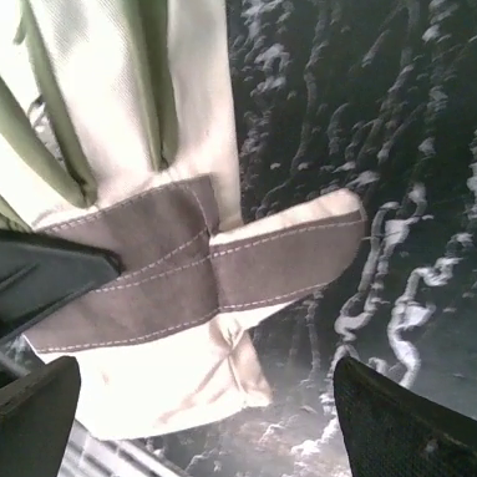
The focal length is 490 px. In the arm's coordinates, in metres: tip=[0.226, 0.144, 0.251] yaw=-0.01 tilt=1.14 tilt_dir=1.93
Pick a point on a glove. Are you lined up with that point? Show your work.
Glove: pixel (127, 91)
Going straight down, the gripper lands at: (420, 370)
Offset right in the image ~ -0.022 m
Offset up in the image ~ 0.092 m
Image right, in the arm's axes = (cos(yaw), sin(yaw)) = (cos(-0.01), sin(-0.01)) = (1.000, -0.010)
Image up, in the arm's axes = (-sin(yaw), cos(yaw)) = (0.010, 1.000)
Move = offset right * image right + offset up * image up = -0.022 * (1.000, -0.010) + 0.092 * (0.010, 1.000) = (-0.021, 0.092) m
New position = tip + move = (0.226, 0.144) + (-0.021, 0.092) = (0.205, 0.236) m
Length of the move = sqrt((-0.021)**2 + 0.092**2) = 0.094 m
Lined up (within 0.02 m)? 0.094 >= 0.02, so no
